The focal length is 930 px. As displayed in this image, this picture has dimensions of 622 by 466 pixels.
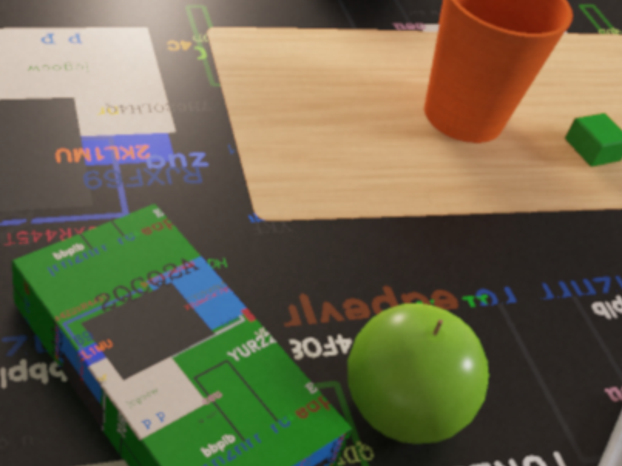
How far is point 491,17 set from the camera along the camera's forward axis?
695mm

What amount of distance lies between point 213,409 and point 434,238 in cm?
22.6

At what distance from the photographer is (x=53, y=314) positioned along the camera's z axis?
1.542 feet

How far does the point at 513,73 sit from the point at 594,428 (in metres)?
0.245

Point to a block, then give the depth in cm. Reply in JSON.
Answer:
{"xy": [598, 139], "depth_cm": 68.8}

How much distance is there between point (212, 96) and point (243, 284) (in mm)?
181

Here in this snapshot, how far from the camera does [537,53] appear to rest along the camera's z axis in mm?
630

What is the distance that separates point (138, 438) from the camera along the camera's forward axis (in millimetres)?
433

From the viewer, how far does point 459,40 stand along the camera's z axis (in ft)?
2.085

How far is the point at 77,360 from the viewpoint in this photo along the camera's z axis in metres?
0.461

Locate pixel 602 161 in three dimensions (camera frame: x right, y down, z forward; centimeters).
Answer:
(21.7, -5.4, 70.0)

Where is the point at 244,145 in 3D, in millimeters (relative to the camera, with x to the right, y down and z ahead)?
(-46, -61, 644)

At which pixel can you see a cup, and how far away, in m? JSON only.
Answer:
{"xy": [486, 54], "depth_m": 0.629}

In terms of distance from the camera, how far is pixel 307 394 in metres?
0.467

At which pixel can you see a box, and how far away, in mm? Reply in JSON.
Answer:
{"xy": [178, 375], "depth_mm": 459}

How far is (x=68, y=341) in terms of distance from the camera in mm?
462
